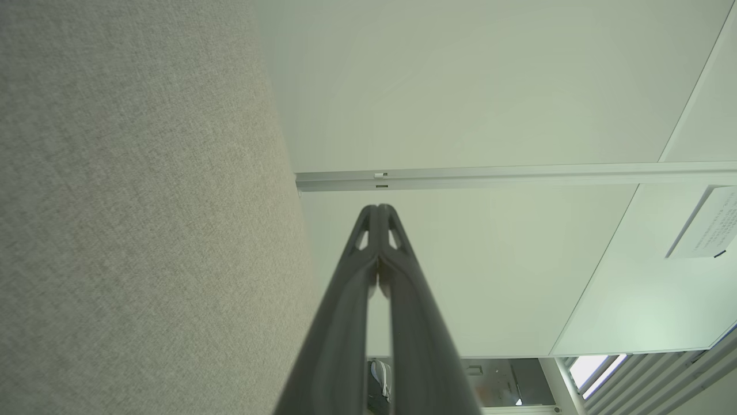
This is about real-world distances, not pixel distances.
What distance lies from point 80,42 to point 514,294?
110.1 cm

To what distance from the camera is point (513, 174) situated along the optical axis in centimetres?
70.1

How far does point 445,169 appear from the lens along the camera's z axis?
72.2 cm

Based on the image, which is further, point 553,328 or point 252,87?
point 553,328

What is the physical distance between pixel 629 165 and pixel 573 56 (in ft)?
1.039

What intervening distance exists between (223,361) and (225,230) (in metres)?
0.101

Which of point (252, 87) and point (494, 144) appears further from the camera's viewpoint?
point (494, 144)

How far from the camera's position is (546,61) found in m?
0.547

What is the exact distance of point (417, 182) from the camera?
0.749 meters

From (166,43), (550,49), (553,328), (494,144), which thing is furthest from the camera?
(553,328)

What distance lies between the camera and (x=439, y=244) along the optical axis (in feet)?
2.814

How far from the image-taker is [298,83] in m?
0.643

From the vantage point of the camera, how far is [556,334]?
1043mm

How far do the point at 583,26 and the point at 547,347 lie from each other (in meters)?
1.122

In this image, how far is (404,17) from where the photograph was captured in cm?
53.8

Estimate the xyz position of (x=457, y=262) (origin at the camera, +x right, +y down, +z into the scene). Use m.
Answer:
(0.277, 0.200, 0.888)

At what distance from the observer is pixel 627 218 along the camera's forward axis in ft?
2.427

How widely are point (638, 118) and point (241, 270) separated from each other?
2.650ft

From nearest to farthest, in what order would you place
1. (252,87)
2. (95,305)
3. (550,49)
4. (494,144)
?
1. (95,305)
2. (252,87)
3. (550,49)
4. (494,144)

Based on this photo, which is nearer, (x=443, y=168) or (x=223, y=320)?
(x=223, y=320)

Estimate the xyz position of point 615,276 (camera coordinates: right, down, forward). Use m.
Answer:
(0.770, 0.243, 0.859)

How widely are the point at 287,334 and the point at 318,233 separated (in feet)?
1.874

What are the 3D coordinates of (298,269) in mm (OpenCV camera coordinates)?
(-97, 96, 386)
